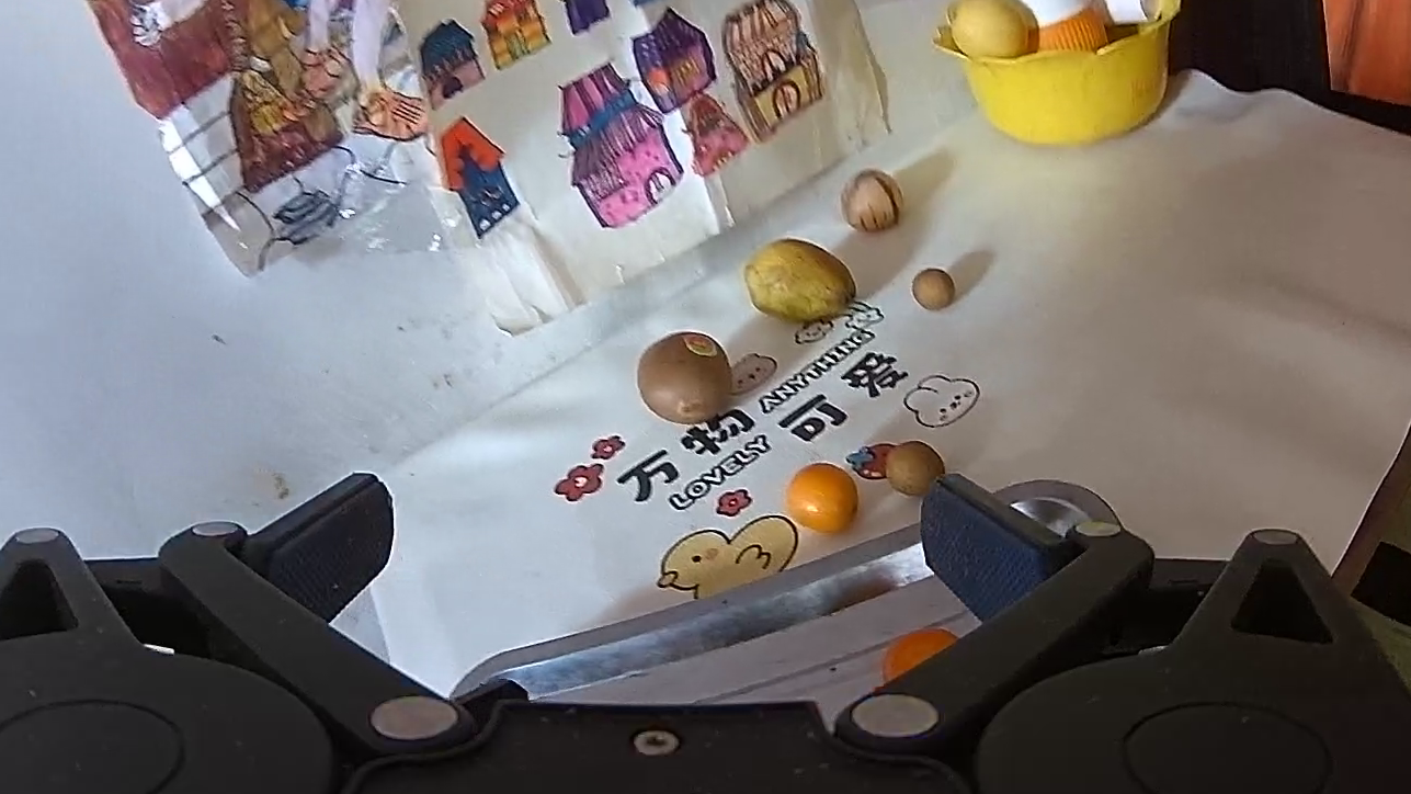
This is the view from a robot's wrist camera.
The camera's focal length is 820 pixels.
With the yellow bowl @ column 1058, row 100 as the reference, the brownish round fruit @ column 686, row 372 lies to the left in the picture.
the on-screen vertical direction for getting the brownish round fruit @ column 686, row 372 to the small brown fruit @ column 868, row 199 is up
The brownish round fruit @ column 686, row 372 is the target; the vertical direction the yellow bowl @ column 1058, row 100 needs to travel in the image is down.
